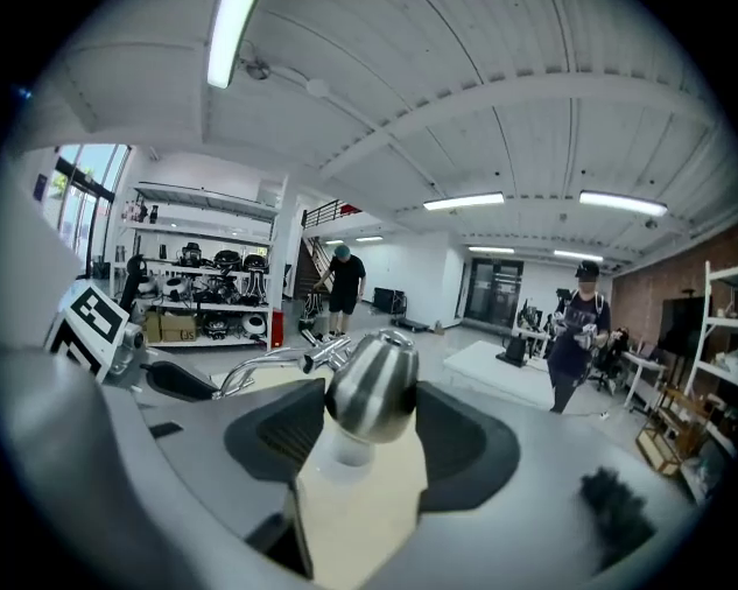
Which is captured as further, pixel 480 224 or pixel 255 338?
pixel 480 224

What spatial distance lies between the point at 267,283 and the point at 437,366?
9.251 ft

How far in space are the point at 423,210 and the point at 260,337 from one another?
3.949 meters

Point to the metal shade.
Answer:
[372, 386]

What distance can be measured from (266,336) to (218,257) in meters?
1.194

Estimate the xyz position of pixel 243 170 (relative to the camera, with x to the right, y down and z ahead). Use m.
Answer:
(-5.254, -5.140, 5.453)

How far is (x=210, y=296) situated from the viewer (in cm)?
171.4

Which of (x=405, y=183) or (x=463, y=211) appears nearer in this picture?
(x=405, y=183)

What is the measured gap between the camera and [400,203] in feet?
11.898

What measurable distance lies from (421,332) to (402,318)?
0.728m

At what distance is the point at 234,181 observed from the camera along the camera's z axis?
5.501 metres

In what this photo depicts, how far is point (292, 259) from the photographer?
494.5 centimetres

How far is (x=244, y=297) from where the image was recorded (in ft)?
6.621

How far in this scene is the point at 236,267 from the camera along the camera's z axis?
1822 millimetres

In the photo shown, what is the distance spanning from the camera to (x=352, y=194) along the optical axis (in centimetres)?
325.8

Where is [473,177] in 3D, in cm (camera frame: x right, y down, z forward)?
(158.5, -178.5, 211.6)

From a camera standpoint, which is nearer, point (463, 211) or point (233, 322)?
point (233, 322)

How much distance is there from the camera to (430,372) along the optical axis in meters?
2.371
